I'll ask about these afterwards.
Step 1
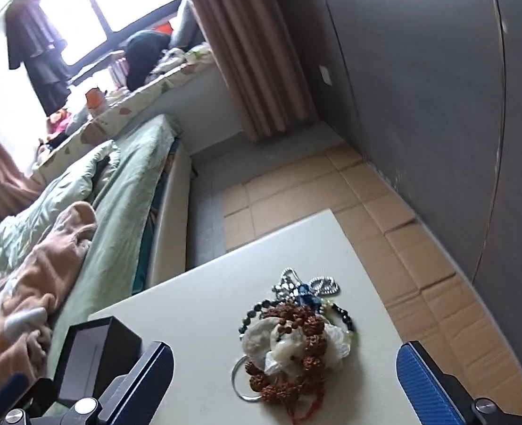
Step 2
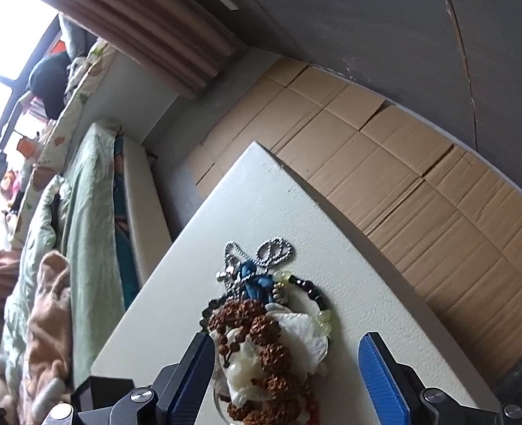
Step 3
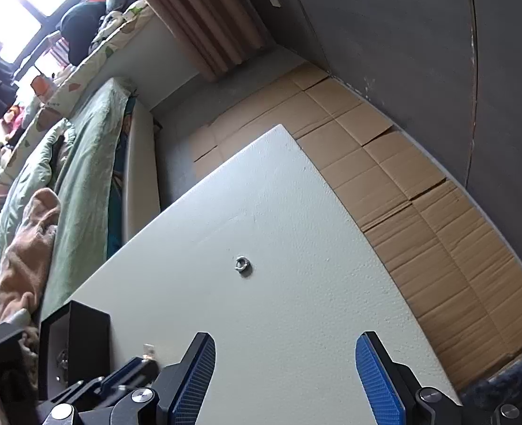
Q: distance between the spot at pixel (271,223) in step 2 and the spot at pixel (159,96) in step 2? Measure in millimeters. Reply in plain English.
The distance from the spot at pixel (271,223) in step 2 to the spot at pixel (159,96) in step 2 is 1593 millimeters.
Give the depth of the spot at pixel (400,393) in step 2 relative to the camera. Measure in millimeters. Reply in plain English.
The distance between the lens and the spot at pixel (400,393) in step 2 is 65 millimeters.
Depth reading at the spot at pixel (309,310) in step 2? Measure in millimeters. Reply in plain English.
Looking through the camera, the spot at pixel (309,310) in step 2 is about 175 millimeters away.
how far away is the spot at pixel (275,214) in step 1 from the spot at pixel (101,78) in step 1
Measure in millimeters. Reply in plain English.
The segment joining the spot at pixel (101,78) in step 1 and the spot at pixel (275,214) in step 1 has a length of 2100 millimeters.
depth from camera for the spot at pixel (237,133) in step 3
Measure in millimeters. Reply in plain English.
The distance from the camera to the spot at pixel (237,133) in step 3 is 1172 millimeters.
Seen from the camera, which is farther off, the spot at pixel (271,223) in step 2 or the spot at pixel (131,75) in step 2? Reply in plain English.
Out of the spot at pixel (271,223) in step 2 and the spot at pixel (131,75) in step 2, the one further from the camera is the spot at pixel (131,75) in step 2.
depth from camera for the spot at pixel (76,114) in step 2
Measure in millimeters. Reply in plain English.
Seen from the camera, the spot at pixel (76,114) in step 2 lies at a depth of 1338 millimeters.
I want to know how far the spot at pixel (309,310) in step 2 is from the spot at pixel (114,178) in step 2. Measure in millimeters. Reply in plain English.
The actual distance between the spot at pixel (309,310) in step 2 and the spot at pixel (114,178) in step 2 is close to 1073 millimeters.
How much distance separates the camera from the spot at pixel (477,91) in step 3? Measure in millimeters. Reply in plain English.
Relative to the camera, the spot at pixel (477,91) in step 3 sits at a depth of 373 millimeters.
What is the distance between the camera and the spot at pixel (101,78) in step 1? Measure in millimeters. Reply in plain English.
The spot at pixel (101,78) in step 1 has a depth from the camera of 2073 millimeters.
